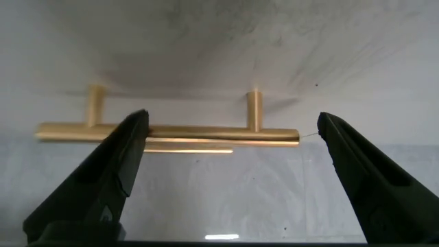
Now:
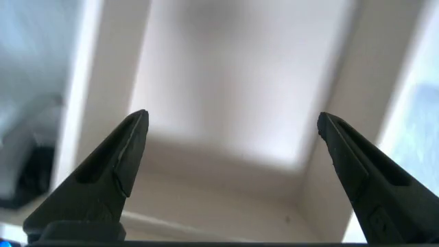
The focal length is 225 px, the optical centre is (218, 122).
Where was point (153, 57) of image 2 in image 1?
out of view
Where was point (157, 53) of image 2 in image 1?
out of view
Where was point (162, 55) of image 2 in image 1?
out of view
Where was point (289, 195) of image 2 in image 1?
out of view
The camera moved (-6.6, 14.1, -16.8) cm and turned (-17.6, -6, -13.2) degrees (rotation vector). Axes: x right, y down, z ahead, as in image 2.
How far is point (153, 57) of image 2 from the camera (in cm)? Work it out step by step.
Match in image 1: out of view, so can't triangulate
Depth ≈ 35.3 cm
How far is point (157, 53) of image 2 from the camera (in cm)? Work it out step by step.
Match in image 1: out of view, so can't triangulate
Depth ≈ 35.0 cm
